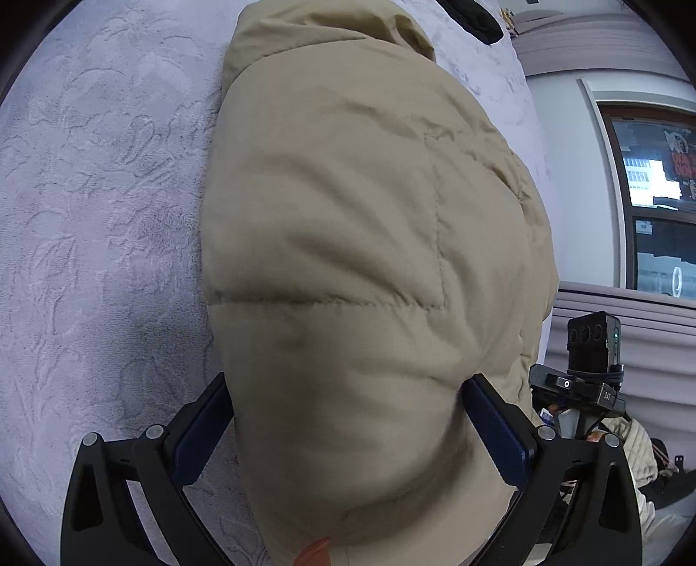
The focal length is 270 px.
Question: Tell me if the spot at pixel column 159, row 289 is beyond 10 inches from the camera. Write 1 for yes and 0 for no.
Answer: 0

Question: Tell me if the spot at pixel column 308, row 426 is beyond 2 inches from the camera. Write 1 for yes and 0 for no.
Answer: 1

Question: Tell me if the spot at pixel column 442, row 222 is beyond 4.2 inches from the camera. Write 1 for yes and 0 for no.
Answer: 0

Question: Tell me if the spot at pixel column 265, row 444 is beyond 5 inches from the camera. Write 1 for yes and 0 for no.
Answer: 0

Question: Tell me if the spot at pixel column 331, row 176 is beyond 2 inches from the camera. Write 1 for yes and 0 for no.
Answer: 1

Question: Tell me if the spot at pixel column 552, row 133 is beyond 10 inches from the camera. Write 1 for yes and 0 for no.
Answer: 1

